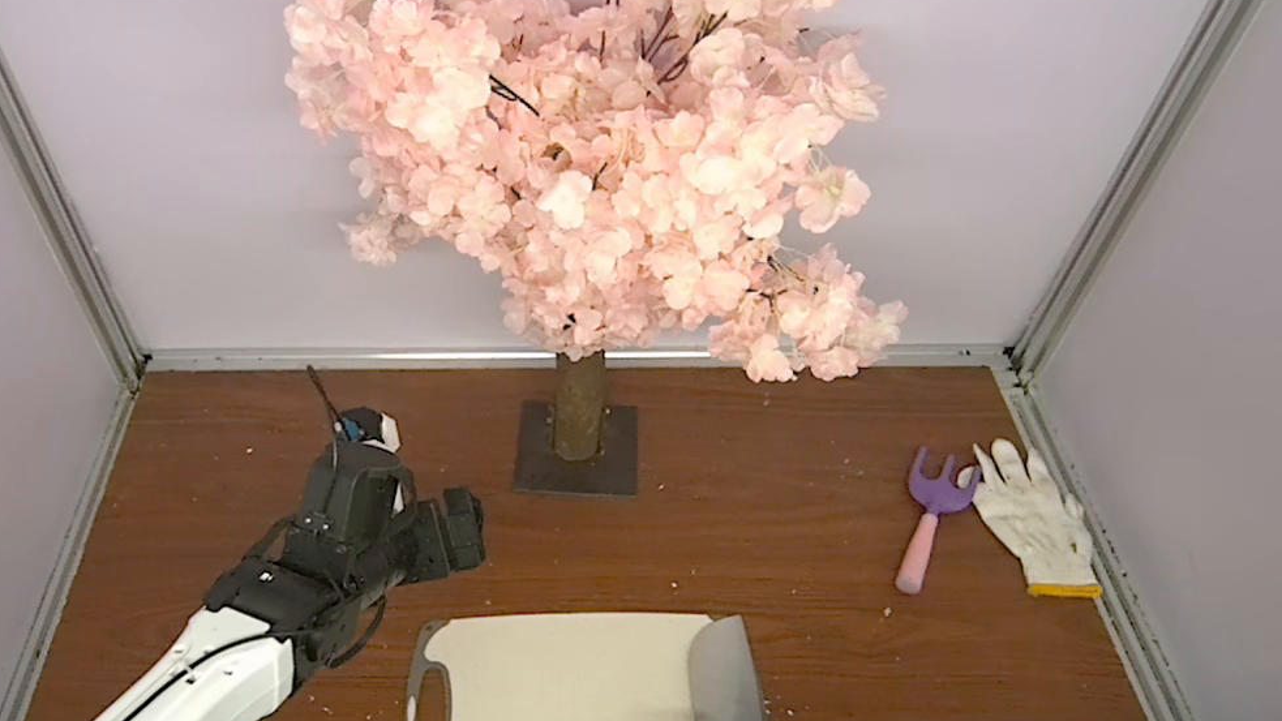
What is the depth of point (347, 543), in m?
0.640
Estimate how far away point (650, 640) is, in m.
0.976
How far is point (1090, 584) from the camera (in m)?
1.006
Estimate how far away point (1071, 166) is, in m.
1.045
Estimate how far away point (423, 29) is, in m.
0.633
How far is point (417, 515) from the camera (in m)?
0.752
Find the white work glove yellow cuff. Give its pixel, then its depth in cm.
(1050, 533), 105.4 cm
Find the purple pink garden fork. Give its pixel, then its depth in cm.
(943, 493), 107.5 cm
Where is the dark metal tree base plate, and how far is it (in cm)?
(539, 464), 112.5 cm
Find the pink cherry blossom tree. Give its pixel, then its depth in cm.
(643, 138), 65.9 cm
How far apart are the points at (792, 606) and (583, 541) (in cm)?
23.6
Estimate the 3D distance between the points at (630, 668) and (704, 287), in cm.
41.1
